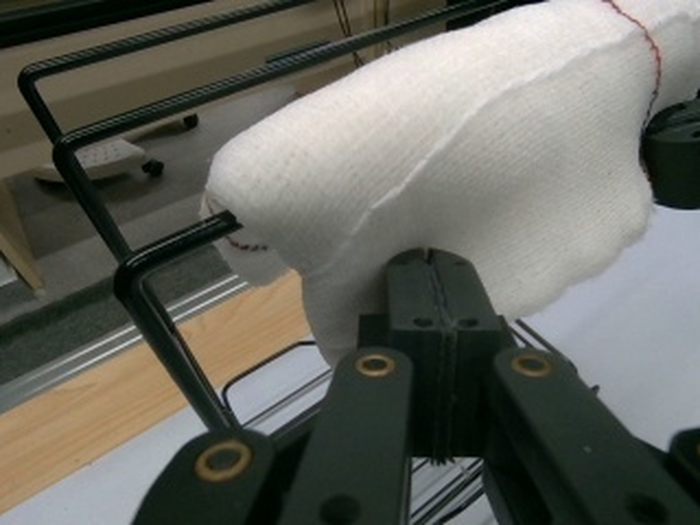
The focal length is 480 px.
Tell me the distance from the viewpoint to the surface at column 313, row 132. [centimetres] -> Roughly 9.9 centimetres.
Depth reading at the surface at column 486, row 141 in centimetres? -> Roughly 10.0 centimetres.
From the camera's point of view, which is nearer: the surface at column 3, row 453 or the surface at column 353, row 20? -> The surface at column 3, row 453.
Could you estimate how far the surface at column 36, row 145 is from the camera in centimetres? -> Roughly 112.3 centimetres.
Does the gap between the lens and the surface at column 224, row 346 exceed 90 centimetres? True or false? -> False.
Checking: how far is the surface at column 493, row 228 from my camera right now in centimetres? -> Roughly 10.6 centimetres.
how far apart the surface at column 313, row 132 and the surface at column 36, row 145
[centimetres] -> Roughly 127.3 centimetres.
